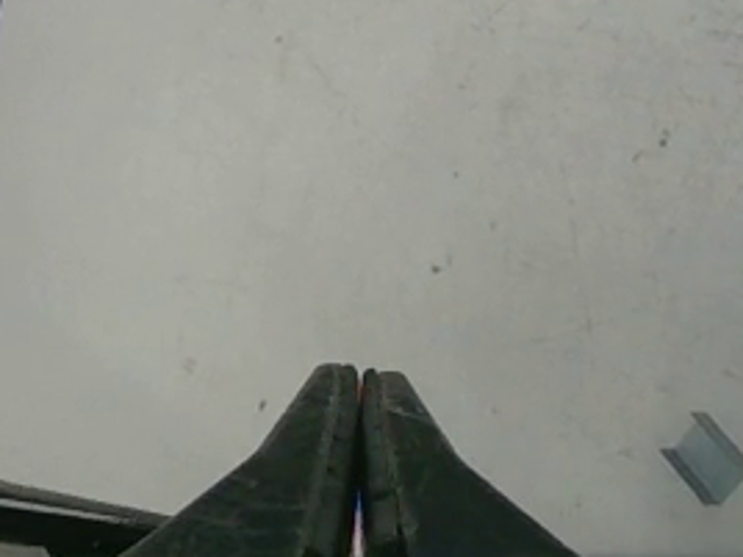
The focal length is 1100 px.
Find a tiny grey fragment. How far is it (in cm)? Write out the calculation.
Position in the image: (708, 464)
Endpoints: (684, 439), (734, 488)
Size in the image = √((734 − 684)² + (488 − 439)²) = 70 px
True size ≈ 1.5 cm
Depth = focal length × true size / size in the image = 1100 × 1.5 / 70 = 23.6 cm
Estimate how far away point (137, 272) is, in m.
0.470
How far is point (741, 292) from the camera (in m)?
0.247
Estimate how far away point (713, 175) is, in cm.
25.6
